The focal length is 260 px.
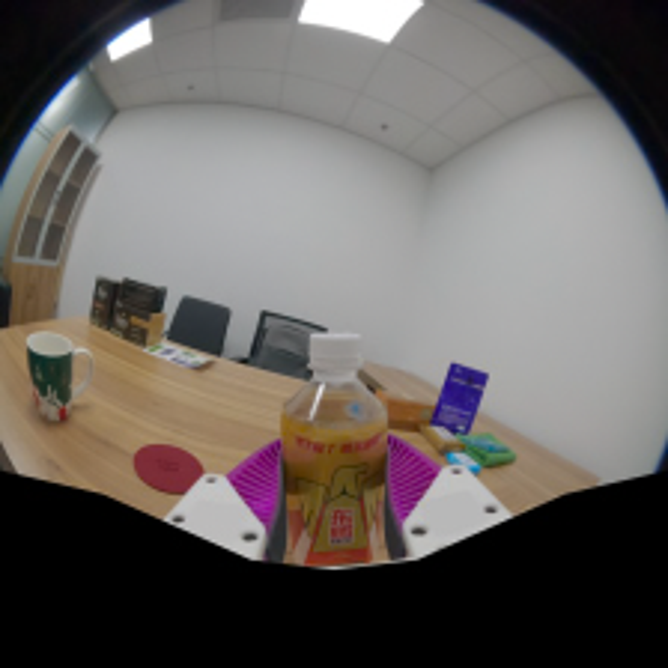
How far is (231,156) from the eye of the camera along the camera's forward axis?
5.078ft

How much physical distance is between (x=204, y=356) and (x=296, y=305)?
1.168m

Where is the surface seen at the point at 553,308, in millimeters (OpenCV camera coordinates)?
(882, -97, 768)

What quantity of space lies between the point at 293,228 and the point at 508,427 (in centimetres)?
178.7

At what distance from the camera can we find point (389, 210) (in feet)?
6.412

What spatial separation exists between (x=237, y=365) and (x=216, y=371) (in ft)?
0.397

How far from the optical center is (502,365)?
1.000 metres

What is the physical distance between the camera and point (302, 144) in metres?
1.690

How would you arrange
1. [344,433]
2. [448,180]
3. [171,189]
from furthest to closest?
[448,180]
[171,189]
[344,433]

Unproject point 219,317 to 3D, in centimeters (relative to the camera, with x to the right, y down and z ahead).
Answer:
(-73.4, -9.4, 152.9)

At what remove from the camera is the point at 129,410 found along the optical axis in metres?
0.276

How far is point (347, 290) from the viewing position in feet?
6.305

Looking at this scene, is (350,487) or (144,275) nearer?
(350,487)

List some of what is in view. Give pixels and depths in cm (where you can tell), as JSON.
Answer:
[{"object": "wooden table", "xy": [120, 418]}, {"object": "purple box", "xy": [460, 398], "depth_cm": 62.3}, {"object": "plastic bottle", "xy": [335, 448], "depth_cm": 10.1}, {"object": "green-and-white cup", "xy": [52, 368]}, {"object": "flat red round coaster", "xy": [168, 466], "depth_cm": 21.1}]

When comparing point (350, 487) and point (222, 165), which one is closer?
point (350, 487)

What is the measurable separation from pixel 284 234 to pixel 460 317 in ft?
4.266

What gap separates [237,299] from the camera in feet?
5.605

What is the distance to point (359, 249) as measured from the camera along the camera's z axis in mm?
1916
